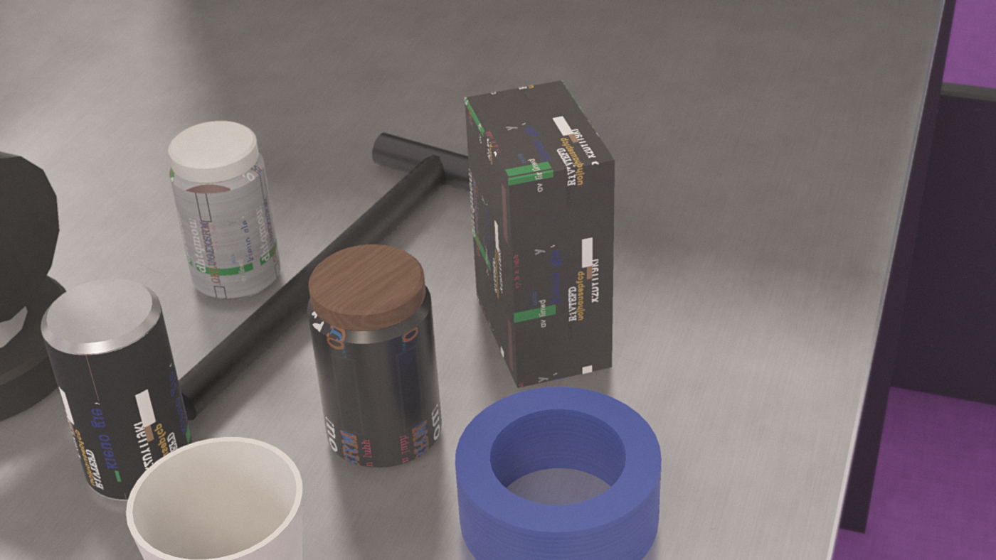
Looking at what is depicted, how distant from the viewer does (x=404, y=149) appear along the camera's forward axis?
110.2 cm

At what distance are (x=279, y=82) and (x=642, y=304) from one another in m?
0.44

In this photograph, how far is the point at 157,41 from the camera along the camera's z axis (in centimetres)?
131.3

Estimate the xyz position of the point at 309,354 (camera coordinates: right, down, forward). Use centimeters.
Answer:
(-12.6, 5.0, 94.8)

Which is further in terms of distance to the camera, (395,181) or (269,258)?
(395,181)

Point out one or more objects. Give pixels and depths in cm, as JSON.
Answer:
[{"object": "box", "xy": [542, 231], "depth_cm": 84.5}, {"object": "hammer", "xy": [294, 295], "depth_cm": 96.2}]

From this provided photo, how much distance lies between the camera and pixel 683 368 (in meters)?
0.92

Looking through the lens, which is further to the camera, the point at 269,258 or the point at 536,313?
the point at 269,258

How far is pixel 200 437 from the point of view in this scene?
0.89 meters

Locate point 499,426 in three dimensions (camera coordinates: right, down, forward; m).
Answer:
(0.001, 0.084, 0.817)

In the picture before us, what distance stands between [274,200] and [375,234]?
4.52 inches

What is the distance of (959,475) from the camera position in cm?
198.0

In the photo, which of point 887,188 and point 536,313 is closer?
point 536,313

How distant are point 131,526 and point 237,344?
0.25 meters

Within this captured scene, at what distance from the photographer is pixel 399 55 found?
1274 mm

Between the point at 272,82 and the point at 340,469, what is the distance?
1.604ft

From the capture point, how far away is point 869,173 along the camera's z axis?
1095mm

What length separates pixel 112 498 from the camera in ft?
2.77
